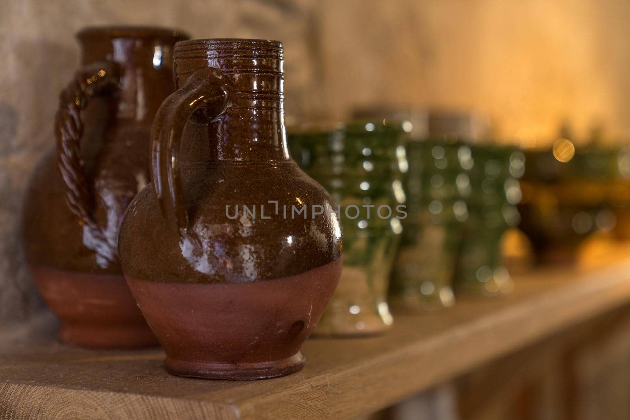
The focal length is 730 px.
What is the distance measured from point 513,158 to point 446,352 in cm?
36

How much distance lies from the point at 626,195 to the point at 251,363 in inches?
39.8

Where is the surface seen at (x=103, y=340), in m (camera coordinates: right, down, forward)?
(-0.17, 0.11, 0.59)

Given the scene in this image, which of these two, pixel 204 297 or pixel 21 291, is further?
pixel 21 291

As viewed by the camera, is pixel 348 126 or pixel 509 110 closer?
pixel 348 126

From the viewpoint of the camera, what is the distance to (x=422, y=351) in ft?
2.10

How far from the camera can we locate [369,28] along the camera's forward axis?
3.67ft

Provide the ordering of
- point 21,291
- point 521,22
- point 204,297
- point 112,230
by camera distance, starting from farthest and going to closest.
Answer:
point 521,22
point 21,291
point 112,230
point 204,297

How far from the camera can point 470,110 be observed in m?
1.08

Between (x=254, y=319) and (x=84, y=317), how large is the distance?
0.64ft

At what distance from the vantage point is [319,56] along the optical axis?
102cm

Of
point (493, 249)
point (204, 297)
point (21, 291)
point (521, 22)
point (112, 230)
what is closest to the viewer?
point (204, 297)

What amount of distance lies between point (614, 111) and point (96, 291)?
75.3 inches

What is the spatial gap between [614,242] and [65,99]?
1154 mm

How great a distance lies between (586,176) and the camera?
3.87 feet

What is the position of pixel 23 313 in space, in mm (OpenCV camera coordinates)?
(-263, 94, 665)

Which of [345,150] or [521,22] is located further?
[521,22]

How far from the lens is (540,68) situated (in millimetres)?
1687

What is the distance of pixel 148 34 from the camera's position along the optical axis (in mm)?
595

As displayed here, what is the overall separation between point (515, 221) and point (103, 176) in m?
0.74

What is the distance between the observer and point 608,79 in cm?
209

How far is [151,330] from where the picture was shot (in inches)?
21.4

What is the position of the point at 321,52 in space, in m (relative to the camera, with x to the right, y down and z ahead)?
(0.01, -0.22, 1.02)
